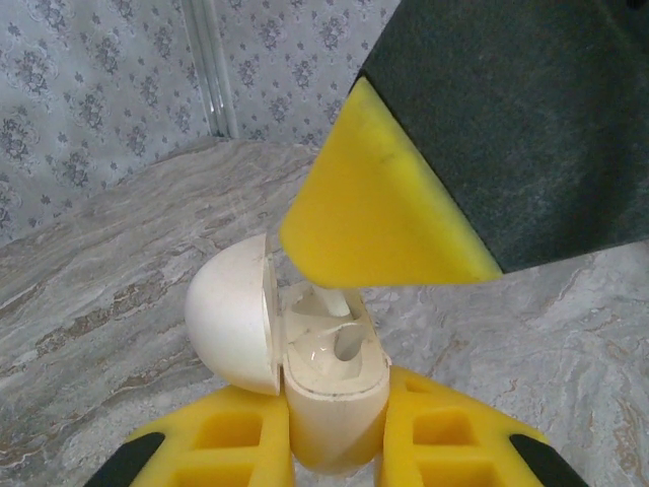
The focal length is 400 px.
[request] Does the lid at (231, 317) or the surface at (513, 357) sit farther from the camera?
A) the lid at (231, 317)
B) the surface at (513, 357)
[reply] B) the surface at (513, 357)
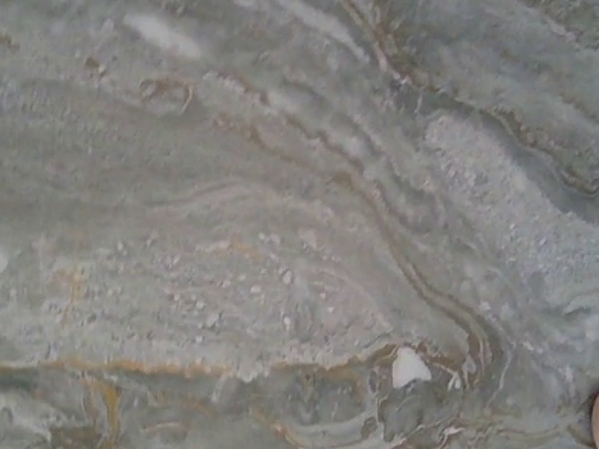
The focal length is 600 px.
[request] Does the small white chip at (408, 367) or the surface at (148, 411) sit farther from the camera?
A) the small white chip at (408, 367)
B) the surface at (148, 411)
[reply] A) the small white chip at (408, 367)
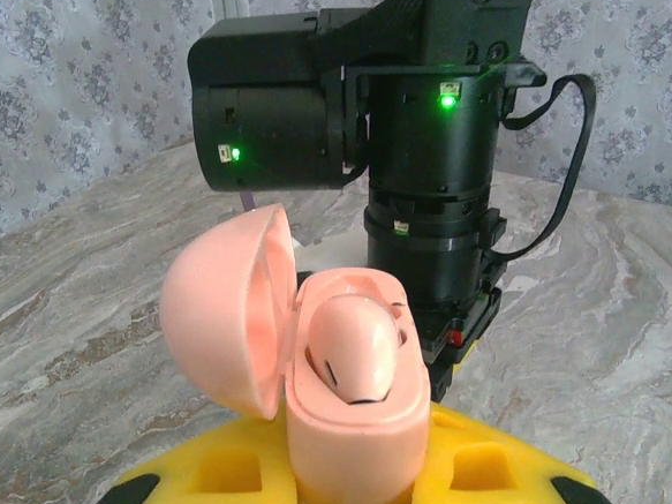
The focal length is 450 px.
[request] Does the surface at (266, 473) or the surface at (281, 118) sit farther from the camera?
A) the surface at (266, 473)
B) the surface at (281, 118)
[reply] B) the surface at (281, 118)
